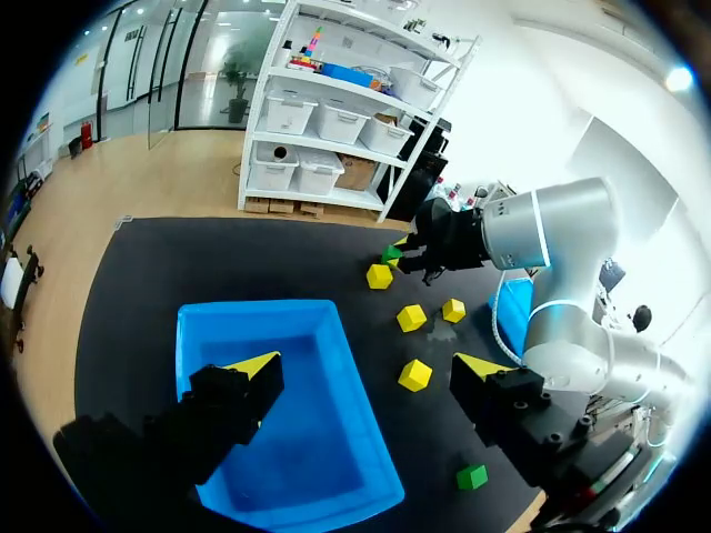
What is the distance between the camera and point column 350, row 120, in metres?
1.175m
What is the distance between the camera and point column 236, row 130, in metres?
2.178m
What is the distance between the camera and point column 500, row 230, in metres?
0.249m
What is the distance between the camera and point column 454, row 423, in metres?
0.273m
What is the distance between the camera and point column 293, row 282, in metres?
0.336m
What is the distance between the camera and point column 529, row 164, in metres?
2.506m
